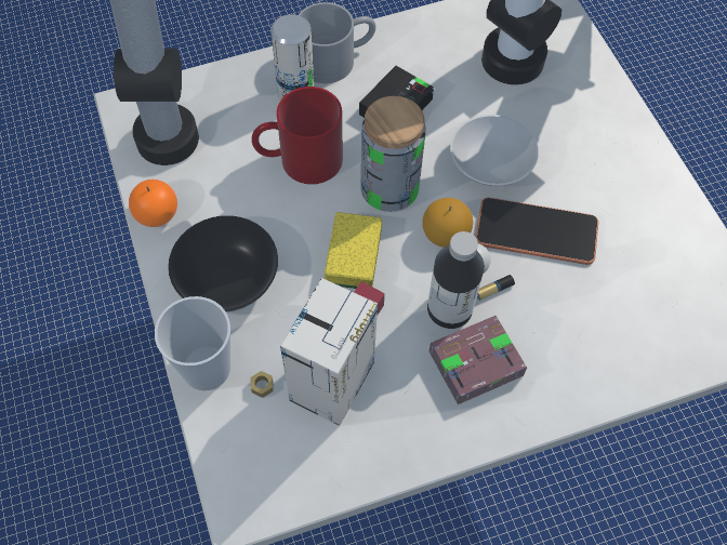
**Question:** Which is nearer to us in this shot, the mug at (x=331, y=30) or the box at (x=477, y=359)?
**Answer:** The box is in front.

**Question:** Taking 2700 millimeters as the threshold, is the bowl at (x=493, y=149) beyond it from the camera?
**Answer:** No

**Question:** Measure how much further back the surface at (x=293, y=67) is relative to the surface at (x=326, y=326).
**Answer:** Depth difference is 267 millimeters.

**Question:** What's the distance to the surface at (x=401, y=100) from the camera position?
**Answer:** About 1084 millimeters.

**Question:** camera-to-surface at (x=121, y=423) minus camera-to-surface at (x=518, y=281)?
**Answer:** It's 533 millimeters farther away.

